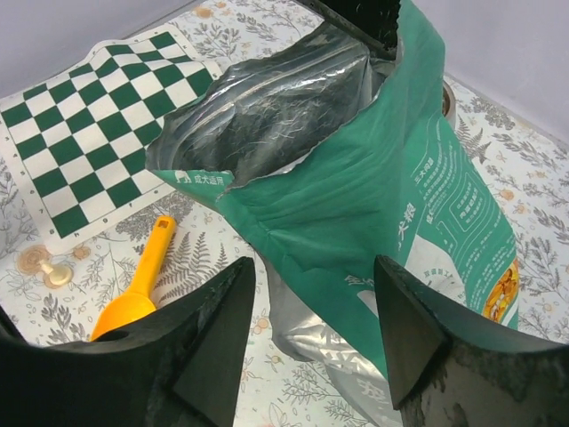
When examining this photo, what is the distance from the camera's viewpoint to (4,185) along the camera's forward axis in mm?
554

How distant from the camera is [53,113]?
1.998 feet

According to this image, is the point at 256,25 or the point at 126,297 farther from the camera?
the point at 256,25

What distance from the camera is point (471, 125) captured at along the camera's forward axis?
1.931 ft

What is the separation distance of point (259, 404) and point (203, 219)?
0.781 feet

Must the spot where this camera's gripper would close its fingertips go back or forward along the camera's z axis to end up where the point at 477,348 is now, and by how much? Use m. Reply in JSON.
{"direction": "back", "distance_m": 0.090}

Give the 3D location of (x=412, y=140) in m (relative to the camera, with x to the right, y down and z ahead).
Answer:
(0.061, -0.035, 0.179)

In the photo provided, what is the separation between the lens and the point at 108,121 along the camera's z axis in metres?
0.594

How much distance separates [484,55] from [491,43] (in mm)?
22

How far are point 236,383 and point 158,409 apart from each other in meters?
0.058

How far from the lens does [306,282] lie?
150 mm

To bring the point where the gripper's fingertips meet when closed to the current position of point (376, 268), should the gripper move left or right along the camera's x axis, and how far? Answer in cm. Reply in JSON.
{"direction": "right", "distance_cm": 2.4}

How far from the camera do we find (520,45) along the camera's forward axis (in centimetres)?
54.5

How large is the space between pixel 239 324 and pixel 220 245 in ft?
1.249

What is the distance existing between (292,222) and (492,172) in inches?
20.12

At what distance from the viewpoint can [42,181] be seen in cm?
55.3

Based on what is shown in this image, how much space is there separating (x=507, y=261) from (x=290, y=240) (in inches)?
7.74

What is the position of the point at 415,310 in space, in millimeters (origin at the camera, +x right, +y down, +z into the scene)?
(32, 24, 90)

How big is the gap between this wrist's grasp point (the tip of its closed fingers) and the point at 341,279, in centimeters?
1.5

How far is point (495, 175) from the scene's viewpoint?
541 mm

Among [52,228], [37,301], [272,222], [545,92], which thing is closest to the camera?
[272,222]

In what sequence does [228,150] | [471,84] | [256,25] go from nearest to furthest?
[228,150] < [471,84] < [256,25]

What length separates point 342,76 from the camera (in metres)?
0.199

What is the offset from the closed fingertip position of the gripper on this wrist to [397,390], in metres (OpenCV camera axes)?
(0.021, 0.032, -0.040)

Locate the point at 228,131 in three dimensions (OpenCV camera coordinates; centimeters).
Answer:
(-2.8, -4.1, 19.6)

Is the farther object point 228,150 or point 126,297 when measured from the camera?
point 126,297
